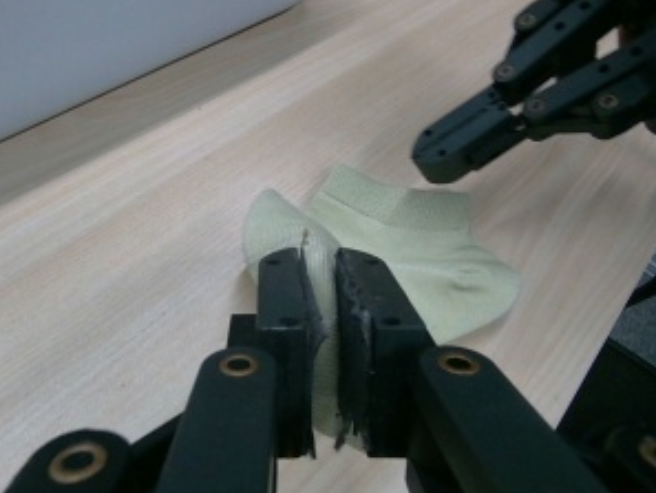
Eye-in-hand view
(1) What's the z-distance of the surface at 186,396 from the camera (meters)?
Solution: Around 0.168 m.
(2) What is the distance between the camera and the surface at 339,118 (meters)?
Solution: Depth: 0.263 m.
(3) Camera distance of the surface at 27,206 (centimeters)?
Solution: Maybe 18.8 cm.
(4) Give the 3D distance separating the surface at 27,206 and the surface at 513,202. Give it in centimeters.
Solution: My estimate is 23.4 cm.
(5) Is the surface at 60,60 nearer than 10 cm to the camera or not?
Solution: No
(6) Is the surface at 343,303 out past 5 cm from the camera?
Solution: Yes
